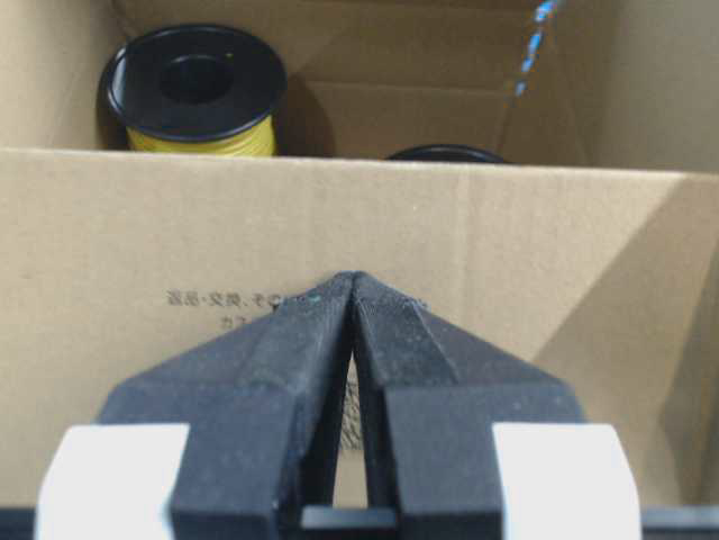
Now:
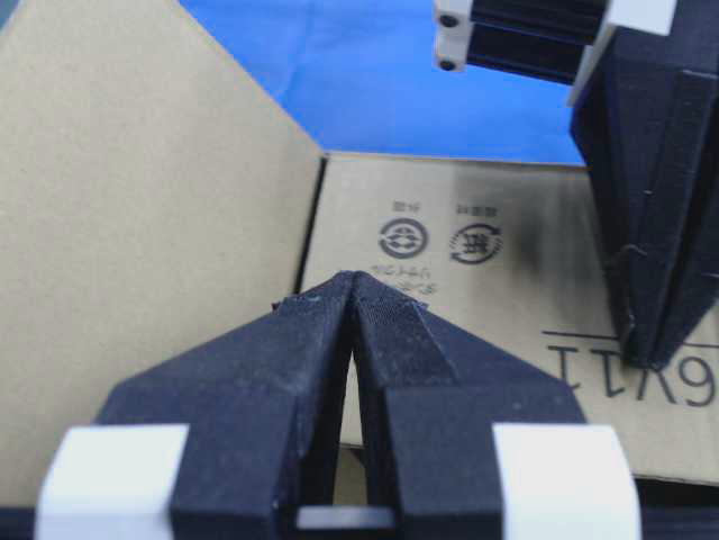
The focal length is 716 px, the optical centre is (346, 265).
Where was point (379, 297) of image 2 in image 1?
on the gripper
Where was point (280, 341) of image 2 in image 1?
on the gripper
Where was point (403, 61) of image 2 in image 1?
out of view
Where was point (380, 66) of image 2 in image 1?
out of view
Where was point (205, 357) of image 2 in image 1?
on the gripper
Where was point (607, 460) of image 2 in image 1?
on the gripper
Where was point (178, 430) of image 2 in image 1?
on the gripper
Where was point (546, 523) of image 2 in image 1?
on the gripper
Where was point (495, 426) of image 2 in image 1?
on the gripper
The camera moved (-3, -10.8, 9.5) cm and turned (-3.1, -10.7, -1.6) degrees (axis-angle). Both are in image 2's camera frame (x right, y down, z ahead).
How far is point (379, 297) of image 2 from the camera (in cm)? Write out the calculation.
Same point in image 1: it moves with the camera, so can't triangulate
Estimated depth ≈ 13.3 cm
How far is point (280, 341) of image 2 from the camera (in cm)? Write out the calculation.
Same point in image 1: it moves with the camera, so can't triangulate
Estimated depth ≈ 10.1 cm
